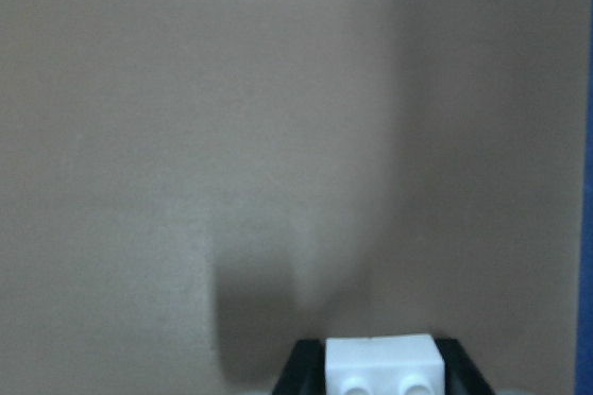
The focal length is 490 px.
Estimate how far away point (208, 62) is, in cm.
14.7
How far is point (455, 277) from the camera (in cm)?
15.2
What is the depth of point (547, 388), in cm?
15.5
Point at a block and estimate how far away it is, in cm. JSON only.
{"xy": [384, 379], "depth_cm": 13.8}
